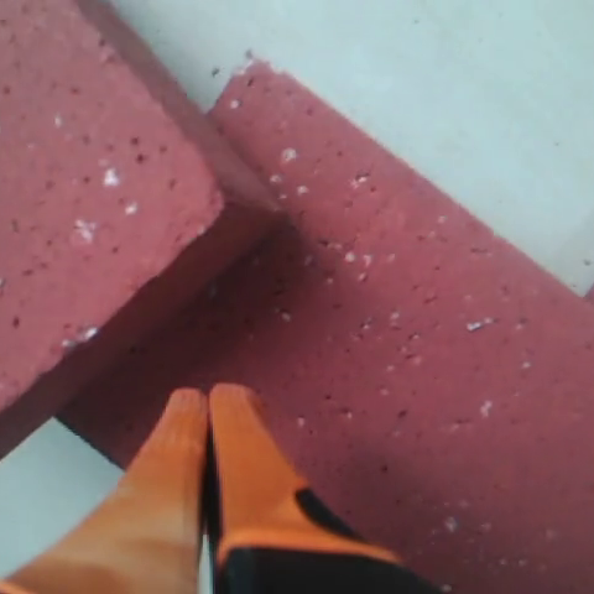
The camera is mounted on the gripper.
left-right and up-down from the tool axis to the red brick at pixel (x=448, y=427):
right by 6.5 centimetres; down by 2.7 centimetres
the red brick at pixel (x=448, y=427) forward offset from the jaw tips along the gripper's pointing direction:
4.0 centimetres
